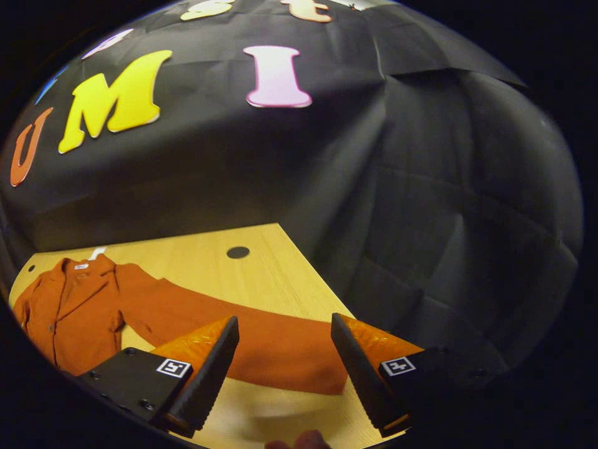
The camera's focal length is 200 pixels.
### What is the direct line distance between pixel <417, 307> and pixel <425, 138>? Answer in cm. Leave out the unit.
57.4

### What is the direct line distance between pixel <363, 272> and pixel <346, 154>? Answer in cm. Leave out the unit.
48.5

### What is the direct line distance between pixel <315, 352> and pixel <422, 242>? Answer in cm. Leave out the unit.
46.7

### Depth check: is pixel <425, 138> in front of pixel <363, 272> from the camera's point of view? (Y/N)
Y.

